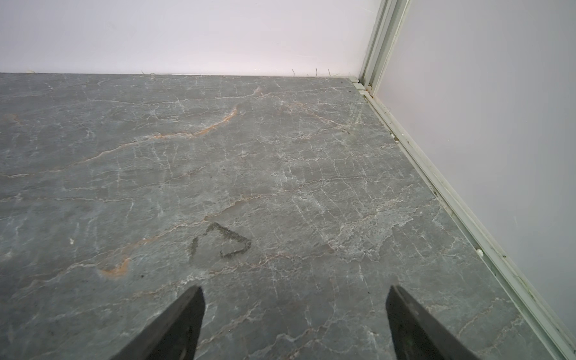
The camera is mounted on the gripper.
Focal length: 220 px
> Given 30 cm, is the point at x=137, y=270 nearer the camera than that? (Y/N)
Y
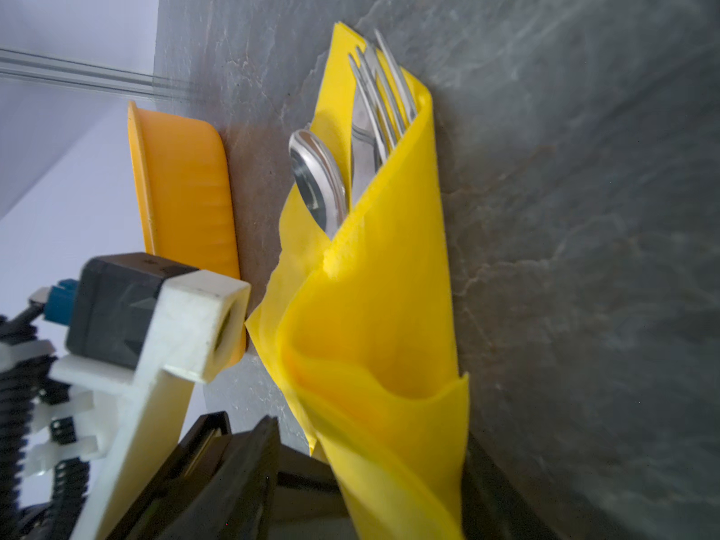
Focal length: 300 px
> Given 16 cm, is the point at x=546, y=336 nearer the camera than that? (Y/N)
Y
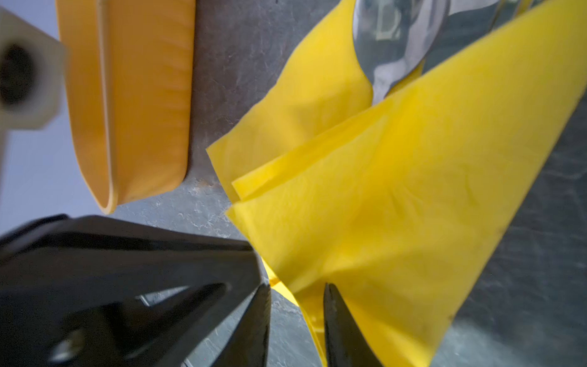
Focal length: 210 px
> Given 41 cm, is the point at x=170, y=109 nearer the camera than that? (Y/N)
Y
